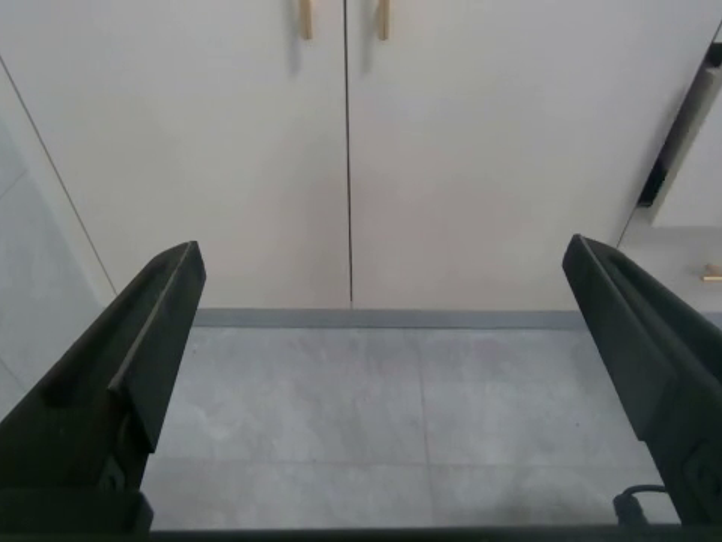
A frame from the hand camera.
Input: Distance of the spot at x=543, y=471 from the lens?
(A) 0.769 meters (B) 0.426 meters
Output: A
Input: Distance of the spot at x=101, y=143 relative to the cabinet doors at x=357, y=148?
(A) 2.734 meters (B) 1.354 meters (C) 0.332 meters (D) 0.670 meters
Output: C
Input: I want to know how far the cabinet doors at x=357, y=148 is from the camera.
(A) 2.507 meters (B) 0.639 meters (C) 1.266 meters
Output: B
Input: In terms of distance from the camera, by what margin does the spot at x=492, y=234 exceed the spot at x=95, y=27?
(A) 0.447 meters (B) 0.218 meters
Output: B
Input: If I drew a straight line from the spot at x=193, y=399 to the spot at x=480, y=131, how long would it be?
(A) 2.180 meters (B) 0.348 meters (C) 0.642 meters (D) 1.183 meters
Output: C
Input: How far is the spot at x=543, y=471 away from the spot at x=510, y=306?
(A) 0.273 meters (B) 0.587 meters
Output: A
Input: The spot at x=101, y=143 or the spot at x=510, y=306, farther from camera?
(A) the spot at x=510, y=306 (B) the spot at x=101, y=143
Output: A
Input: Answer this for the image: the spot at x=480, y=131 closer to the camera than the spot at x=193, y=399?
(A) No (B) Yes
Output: B
